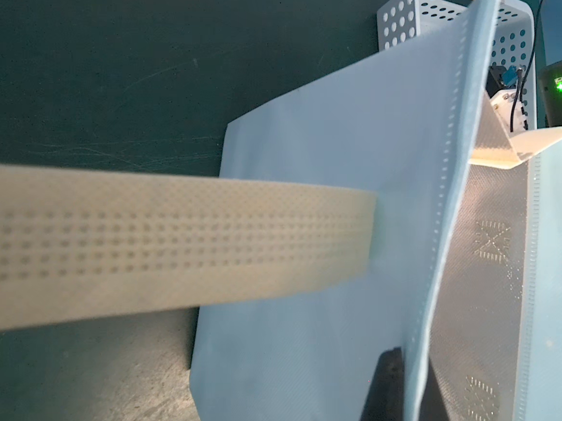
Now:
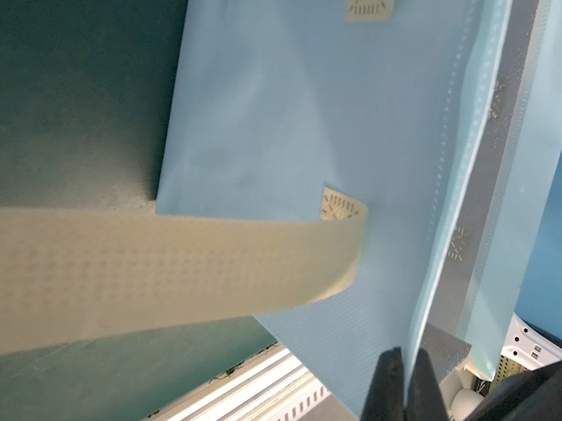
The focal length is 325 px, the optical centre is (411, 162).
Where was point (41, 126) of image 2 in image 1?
[91, 340]
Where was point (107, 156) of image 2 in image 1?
[149, 349]
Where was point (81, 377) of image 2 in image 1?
out of view
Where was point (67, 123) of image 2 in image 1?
[111, 330]
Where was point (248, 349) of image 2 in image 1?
out of view
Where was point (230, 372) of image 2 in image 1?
out of view
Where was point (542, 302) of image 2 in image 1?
out of view
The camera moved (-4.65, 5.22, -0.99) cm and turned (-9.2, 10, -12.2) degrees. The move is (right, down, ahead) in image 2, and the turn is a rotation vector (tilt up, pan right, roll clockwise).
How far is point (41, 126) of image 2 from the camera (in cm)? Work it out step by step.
In image 1: (91, 340)
Lens distortion: small, but non-square pixels can throw off triangulation
Estimated depth ≈ 21.2 cm
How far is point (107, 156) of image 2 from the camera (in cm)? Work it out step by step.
In image 1: (149, 349)
Lens distortion: small, but non-square pixels can throw off triangulation
Estimated depth ≈ 24.0 cm
